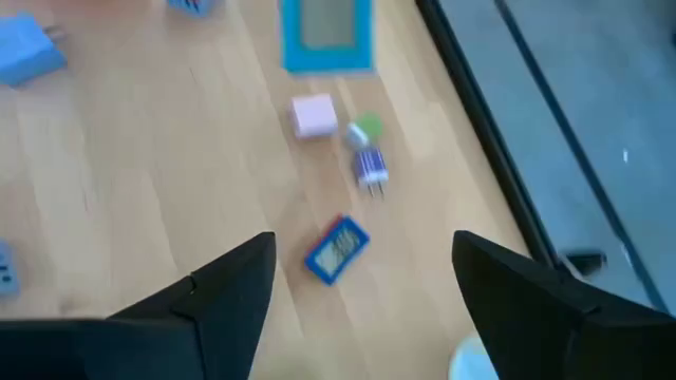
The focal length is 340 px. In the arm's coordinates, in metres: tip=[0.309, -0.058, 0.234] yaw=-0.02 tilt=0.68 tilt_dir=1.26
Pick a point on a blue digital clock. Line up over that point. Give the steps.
Blue digital clock: pixel (343, 242)
Spot straight below the gripper: (291, 275)
Error right in the image ≈ 0.047 m
Error up in the image ≈ 0.031 m
Image right, in the arm's axes = (cos(yaw), sin(yaw)) = (cos(-0.02), sin(-0.02)) = (1.000, -0.020)
Image up, in the arm's axes = (-sin(yaw), cos(yaw)) = (0.020, 1.000)
Move = error right × image right + error up × image up = 0.047 × (1.000, -0.020) + 0.031 × (0.020, 1.000) = (0.048, 0.030) m
Goal = tip + move = (0.309, -0.058) + (0.048, 0.030) = (0.357, -0.028) m
Length of the move = √(0.048² + 0.030²) = 0.057 m
Lined up to begin with (within 0.02 m)? 0.057 ≥ 0.02, so no
